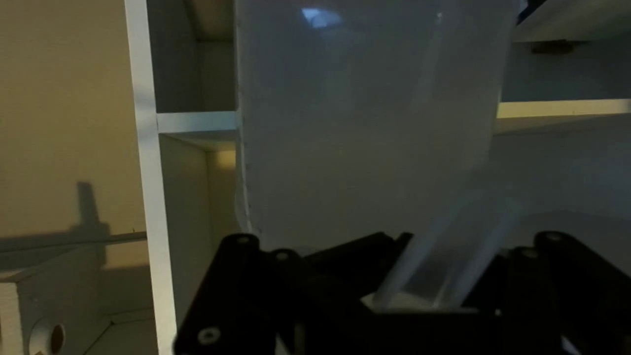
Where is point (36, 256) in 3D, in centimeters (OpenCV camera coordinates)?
(-44.3, 12.1, 57.2)

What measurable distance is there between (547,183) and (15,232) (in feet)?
3.099

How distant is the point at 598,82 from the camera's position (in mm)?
743

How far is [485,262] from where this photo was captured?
11.5 centimetres

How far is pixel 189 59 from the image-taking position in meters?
0.468

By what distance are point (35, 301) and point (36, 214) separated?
0.817 ft

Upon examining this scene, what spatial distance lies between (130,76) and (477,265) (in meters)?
0.626

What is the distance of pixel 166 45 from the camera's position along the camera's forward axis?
306mm

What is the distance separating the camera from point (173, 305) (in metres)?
0.245

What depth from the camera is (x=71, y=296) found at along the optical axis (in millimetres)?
471

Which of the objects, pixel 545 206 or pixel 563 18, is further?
pixel 545 206

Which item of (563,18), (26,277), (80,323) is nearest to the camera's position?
(563,18)

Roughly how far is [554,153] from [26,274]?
0.858 metres

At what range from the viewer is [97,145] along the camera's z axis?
0.591 meters

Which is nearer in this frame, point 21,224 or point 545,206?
point 21,224

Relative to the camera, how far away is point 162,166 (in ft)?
0.801

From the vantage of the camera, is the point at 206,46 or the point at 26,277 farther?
the point at 206,46

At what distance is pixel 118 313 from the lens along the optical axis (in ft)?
1.911

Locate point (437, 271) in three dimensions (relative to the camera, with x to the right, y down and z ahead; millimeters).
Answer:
(36, 28, 108)

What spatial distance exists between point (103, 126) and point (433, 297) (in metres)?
0.629

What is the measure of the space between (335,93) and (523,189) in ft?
2.073

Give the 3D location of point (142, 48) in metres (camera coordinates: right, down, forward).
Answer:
(-0.115, -0.087, 0.240)

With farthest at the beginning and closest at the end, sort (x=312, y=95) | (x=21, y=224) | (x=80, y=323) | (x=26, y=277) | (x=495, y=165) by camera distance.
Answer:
(x=495, y=165), (x=21, y=224), (x=80, y=323), (x=26, y=277), (x=312, y=95)
